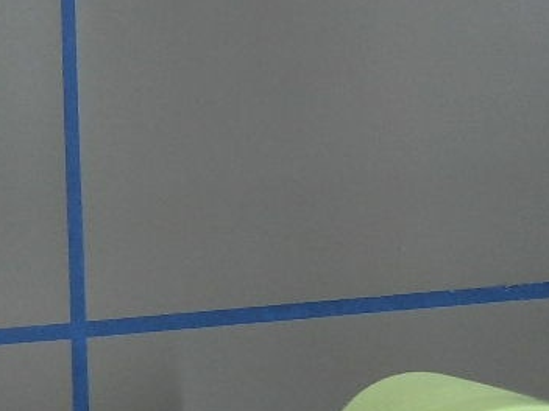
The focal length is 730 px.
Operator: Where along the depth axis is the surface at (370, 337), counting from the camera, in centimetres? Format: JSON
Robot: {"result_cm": 44.7}
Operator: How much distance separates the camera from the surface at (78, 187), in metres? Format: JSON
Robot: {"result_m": 0.472}
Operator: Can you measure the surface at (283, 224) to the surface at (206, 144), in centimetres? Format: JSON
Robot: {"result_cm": 7.3}
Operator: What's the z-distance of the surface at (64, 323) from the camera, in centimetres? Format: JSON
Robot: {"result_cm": 45.9}
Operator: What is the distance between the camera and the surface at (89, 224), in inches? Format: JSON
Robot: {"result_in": 18.4}
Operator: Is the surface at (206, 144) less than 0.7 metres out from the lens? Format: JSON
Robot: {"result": true}
